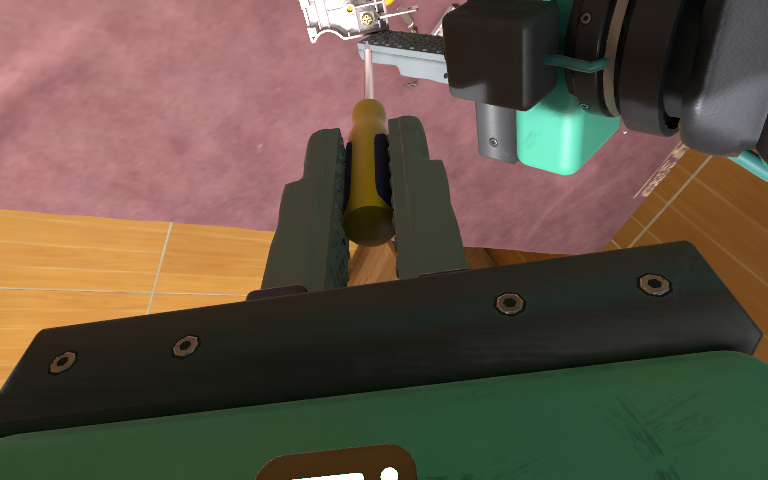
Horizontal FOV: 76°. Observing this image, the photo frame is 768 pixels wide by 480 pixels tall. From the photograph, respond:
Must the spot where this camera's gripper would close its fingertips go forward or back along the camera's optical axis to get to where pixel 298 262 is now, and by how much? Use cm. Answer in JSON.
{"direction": "back", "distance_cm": 5.5}

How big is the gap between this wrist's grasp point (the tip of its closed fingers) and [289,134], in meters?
0.336

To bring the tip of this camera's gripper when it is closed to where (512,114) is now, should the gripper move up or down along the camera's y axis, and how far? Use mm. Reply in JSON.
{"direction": "up", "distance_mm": 22}

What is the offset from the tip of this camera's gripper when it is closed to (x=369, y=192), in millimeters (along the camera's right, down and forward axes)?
(1, 17, -31)

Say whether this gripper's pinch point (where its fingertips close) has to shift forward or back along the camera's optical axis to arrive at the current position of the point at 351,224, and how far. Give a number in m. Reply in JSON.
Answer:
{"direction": "back", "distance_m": 0.031}

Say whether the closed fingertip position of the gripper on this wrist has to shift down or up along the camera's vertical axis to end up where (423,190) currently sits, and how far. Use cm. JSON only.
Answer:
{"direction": "down", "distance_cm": 1.8}

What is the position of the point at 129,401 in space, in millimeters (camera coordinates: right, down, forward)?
(-37, 23, 71)

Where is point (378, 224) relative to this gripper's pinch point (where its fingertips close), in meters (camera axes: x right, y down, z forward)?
(0.003, 0.026, -0.031)

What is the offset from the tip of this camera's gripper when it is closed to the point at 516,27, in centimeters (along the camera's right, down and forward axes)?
(4.7, -3.8, -0.6)

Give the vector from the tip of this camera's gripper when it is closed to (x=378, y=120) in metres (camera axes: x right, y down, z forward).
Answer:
(0.003, -0.011, 0.005)

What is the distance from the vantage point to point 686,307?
6.7 centimetres

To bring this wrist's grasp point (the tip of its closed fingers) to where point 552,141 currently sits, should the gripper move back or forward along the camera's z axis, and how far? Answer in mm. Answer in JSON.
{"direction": "forward", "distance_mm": 35}

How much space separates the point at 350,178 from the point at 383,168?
1.0cm

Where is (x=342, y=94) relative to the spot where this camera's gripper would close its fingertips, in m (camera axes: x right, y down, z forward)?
(-0.035, -0.110, 0.309)

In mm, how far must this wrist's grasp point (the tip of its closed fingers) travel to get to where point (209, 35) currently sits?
298

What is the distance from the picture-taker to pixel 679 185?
97.9 centimetres

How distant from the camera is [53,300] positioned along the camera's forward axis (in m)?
1.131

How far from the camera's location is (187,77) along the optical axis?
407mm

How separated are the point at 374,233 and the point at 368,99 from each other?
6.7 centimetres
